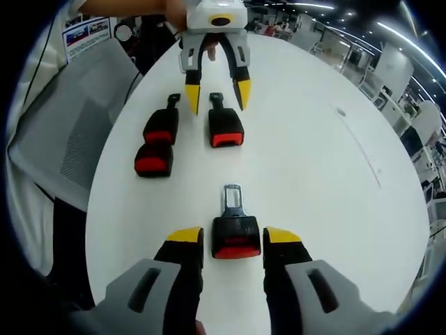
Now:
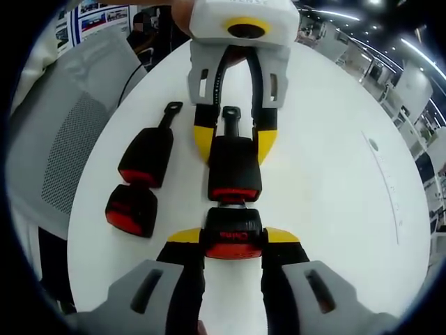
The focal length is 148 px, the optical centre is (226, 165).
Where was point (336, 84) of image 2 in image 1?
[306, 69]
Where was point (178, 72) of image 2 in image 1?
[171, 74]
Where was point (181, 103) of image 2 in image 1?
[179, 94]
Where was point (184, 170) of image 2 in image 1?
[188, 134]
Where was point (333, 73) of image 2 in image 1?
[304, 60]
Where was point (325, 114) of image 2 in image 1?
[291, 92]
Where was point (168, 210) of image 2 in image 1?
[179, 158]
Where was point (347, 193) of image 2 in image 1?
[314, 144]
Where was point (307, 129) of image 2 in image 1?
[275, 103]
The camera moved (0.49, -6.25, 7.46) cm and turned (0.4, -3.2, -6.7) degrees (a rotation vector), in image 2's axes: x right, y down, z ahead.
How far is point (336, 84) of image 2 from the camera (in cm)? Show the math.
Same point in image 1: (306, 69)
Lens distortion: too large to triangulate
Depth ~ 36.5 cm
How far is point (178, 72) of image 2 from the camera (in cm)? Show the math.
Same point in image 1: (171, 74)
Lens distortion: too large to triangulate
Depth ~ 29.4 cm
